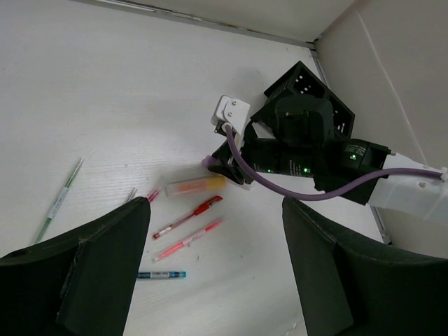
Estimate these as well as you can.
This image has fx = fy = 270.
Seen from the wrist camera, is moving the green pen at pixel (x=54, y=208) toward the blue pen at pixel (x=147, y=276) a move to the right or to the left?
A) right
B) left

A

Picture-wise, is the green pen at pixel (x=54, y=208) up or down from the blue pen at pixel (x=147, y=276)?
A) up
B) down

A

